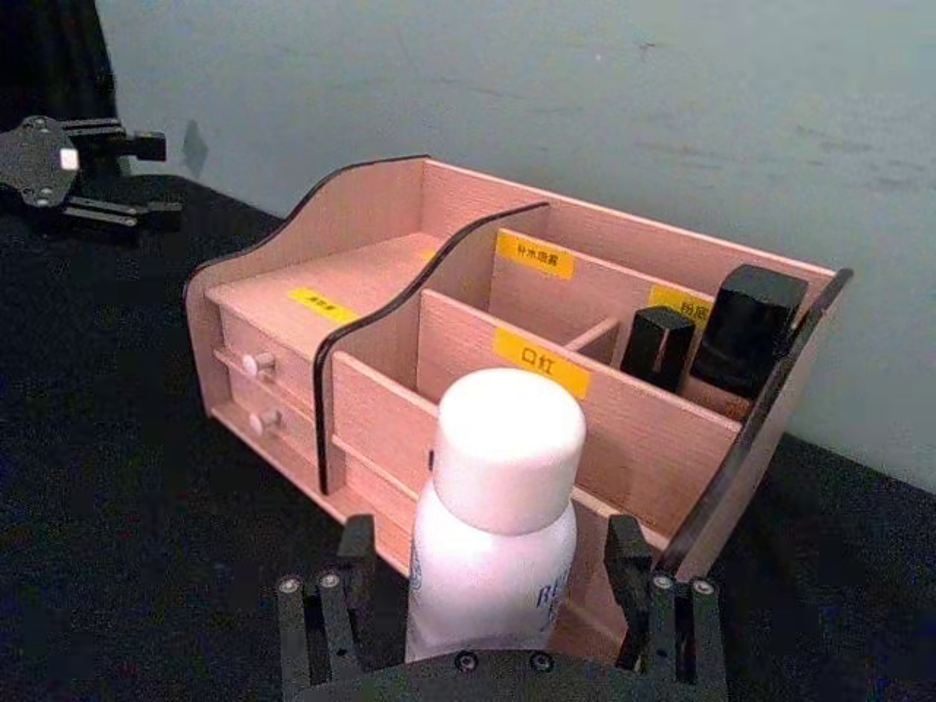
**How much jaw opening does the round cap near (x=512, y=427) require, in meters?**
I'd say 0.033 meters.

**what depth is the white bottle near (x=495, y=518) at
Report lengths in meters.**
It's 0.132 meters away.

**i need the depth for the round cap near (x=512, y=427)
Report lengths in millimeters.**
Roughly 129 millimeters.

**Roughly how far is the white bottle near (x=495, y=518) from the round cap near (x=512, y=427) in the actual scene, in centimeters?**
Somewhere around 2.2 centimeters.

